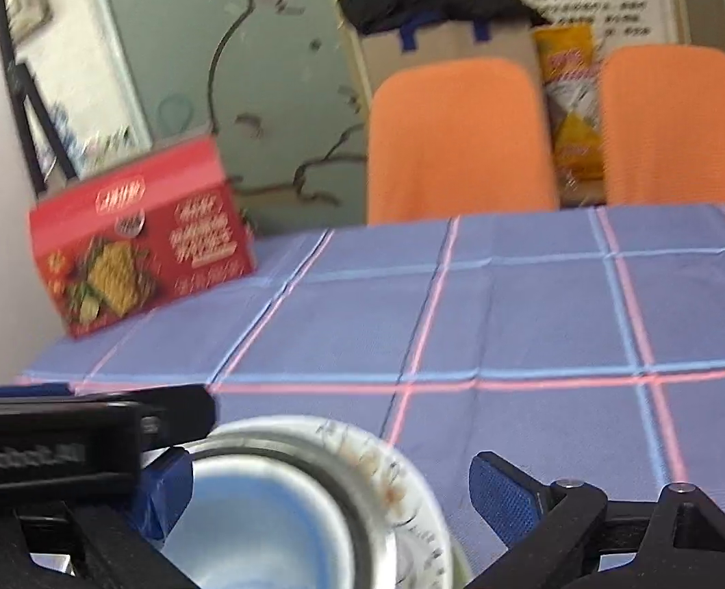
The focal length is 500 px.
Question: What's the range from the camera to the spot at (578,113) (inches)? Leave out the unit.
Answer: 43.3

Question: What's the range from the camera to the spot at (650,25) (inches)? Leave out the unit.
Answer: 40.9

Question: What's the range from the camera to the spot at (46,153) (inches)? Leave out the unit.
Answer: 25.4

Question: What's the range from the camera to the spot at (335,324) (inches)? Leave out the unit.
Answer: 16.1

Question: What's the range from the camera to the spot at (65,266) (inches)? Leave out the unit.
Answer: 18.4

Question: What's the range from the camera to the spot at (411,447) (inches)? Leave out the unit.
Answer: 10.7

